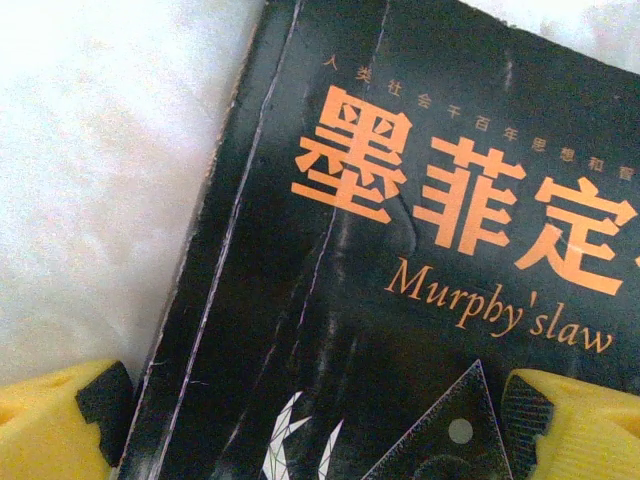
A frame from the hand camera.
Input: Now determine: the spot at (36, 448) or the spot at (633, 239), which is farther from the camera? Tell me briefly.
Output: It's the spot at (633, 239).
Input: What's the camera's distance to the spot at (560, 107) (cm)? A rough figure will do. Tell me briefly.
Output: 11 cm.
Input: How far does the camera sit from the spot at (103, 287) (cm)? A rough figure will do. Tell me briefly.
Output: It's about 9 cm away.
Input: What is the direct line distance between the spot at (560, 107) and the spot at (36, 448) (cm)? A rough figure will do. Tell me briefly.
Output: approx 14 cm
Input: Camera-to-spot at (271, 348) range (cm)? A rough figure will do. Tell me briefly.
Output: Close to 9 cm.
